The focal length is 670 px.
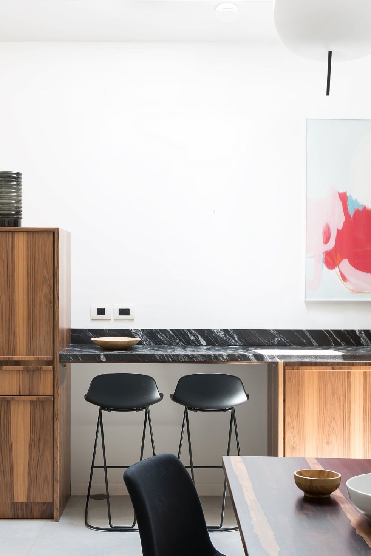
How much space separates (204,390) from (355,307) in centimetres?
129

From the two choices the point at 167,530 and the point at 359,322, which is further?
the point at 359,322

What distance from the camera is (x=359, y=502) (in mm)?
1545

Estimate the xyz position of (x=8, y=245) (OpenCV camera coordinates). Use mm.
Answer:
(-1016, -188, 3843)

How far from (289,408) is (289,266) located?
1.02m

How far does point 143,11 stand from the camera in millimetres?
3943

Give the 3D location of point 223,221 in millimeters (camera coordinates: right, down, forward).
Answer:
(256, -374, 4461)

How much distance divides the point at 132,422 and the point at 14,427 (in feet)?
2.86

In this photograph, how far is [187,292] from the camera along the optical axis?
4.45 metres

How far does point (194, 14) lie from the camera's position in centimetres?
398

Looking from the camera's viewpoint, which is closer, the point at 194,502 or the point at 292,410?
the point at 194,502

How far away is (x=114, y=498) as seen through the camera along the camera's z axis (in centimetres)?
435

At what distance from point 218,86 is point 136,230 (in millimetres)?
1107

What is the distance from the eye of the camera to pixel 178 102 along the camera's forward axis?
446cm

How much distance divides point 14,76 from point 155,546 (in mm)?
3512

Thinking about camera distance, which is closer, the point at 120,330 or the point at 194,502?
the point at 194,502

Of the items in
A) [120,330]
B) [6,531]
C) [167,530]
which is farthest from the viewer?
[120,330]

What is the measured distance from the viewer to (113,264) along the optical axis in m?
4.44

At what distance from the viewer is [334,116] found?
447 cm

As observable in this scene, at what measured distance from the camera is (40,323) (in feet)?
12.6

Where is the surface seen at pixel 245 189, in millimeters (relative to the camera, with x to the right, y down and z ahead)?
(402, -593, 4465)

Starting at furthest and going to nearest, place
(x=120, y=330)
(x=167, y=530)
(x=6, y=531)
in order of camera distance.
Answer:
(x=120, y=330)
(x=6, y=531)
(x=167, y=530)

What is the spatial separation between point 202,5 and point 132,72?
78 cm
